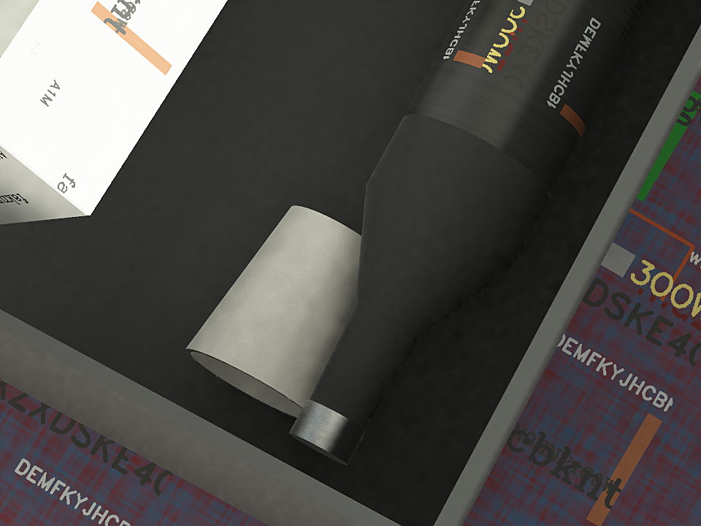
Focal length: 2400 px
Judging by eye, the cup at [284, 312] is 108.0 cm from the camera.
The estimated depth of the surface at [380, 198] from the camera is 106.6 cm.
From where the picture was taken, the surface at [144, 366] is about 114.0 cm away.
